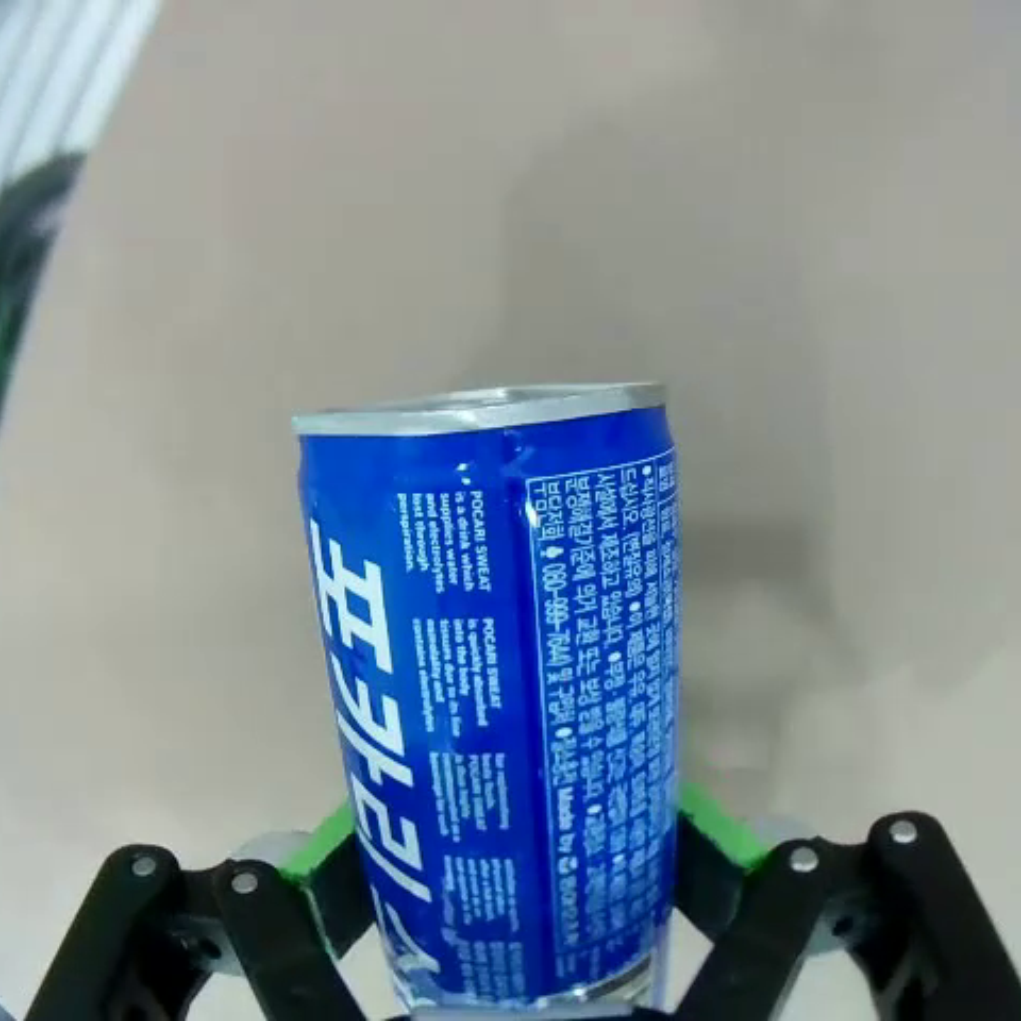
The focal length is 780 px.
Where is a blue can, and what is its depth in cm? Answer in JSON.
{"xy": [507, 705], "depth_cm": 9.3}
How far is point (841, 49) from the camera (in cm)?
19.9
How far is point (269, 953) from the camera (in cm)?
8.6
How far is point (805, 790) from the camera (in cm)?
23.5
